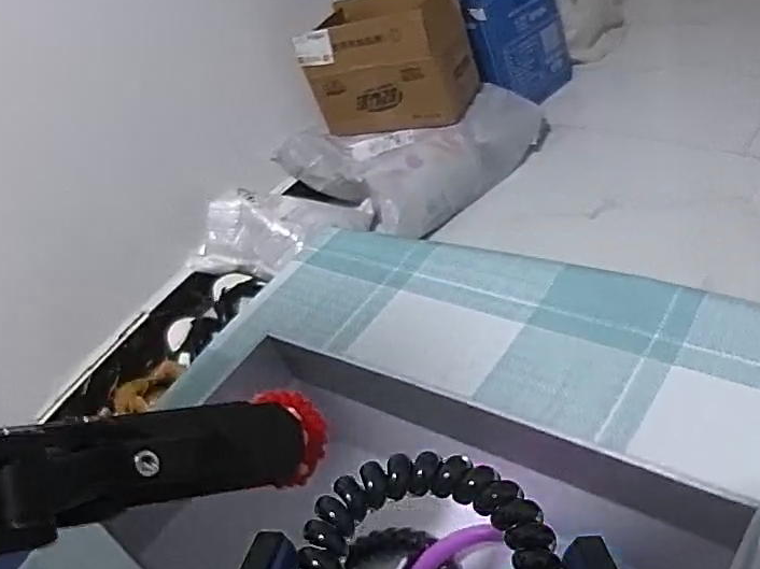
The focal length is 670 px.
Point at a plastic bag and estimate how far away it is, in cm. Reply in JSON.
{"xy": [418, 179], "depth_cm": 104.4}
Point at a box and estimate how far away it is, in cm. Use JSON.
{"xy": [389, 62], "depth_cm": 102.5}
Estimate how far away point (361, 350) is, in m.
0.32
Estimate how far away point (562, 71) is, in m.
1.33
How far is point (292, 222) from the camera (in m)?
1.08
